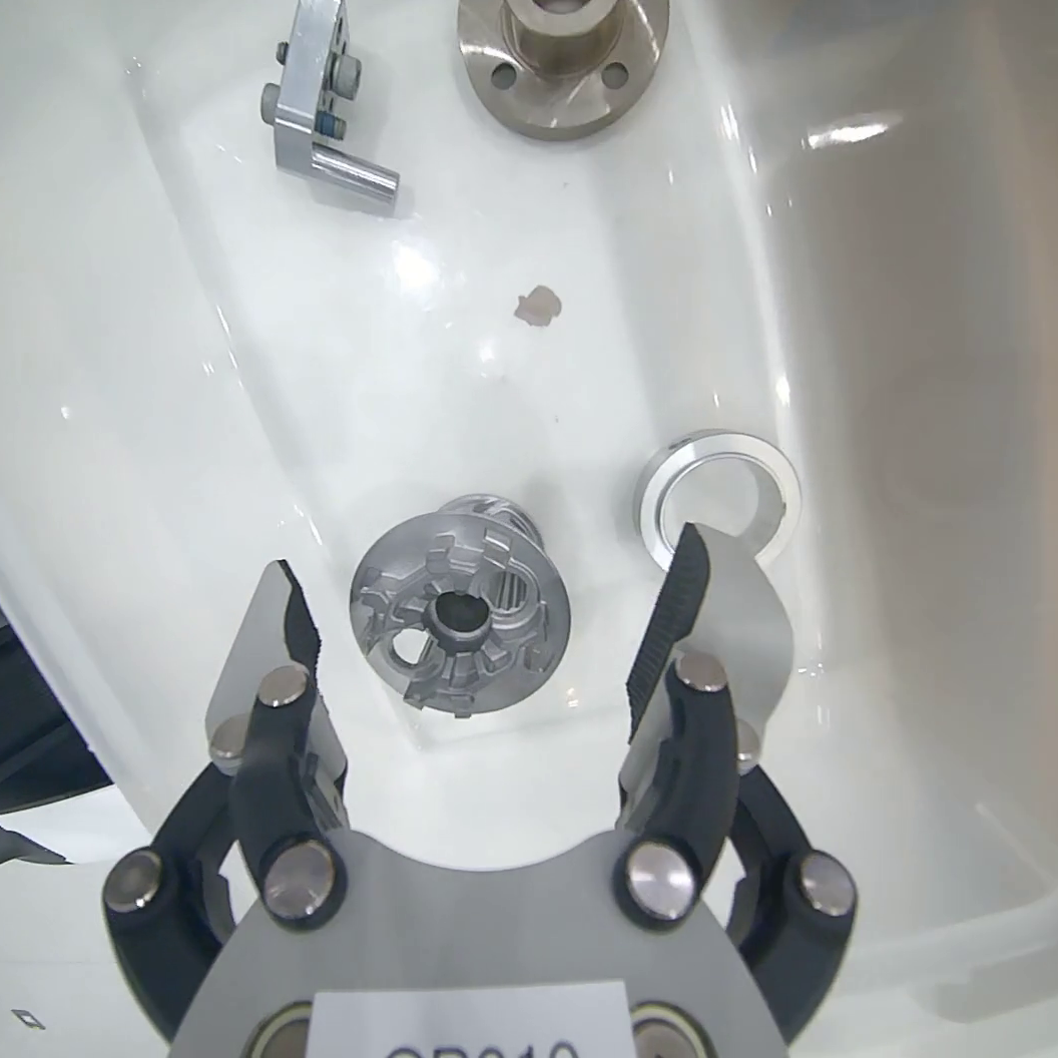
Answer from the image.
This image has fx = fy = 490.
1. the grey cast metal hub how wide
58 mm
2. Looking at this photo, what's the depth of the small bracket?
123 mm
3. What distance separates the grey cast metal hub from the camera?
131 mm
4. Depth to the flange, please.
119 mm
